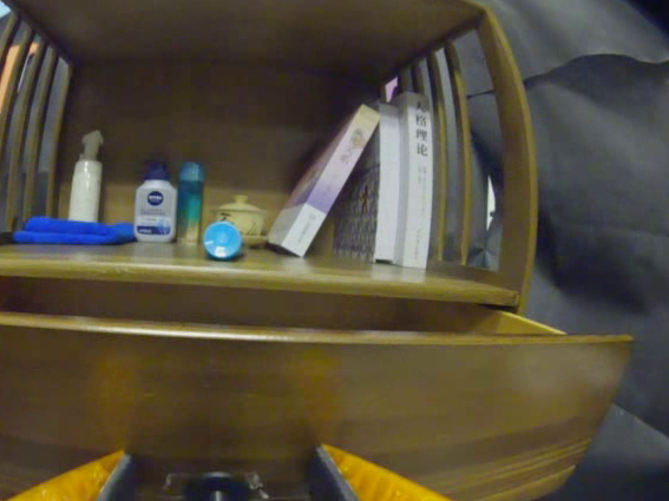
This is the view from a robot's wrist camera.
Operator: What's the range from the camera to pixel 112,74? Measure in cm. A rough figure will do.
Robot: Around 50 cm.
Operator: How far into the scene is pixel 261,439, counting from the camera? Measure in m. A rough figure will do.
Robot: 0.13 m, roughly.
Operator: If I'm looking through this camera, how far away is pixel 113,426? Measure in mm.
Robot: Its depth is about 107 mm.
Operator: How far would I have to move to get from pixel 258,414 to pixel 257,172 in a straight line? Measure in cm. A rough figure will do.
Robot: Just about 52 cm.
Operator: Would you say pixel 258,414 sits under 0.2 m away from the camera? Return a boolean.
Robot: true
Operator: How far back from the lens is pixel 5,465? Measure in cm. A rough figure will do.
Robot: Roughly 9 cm.
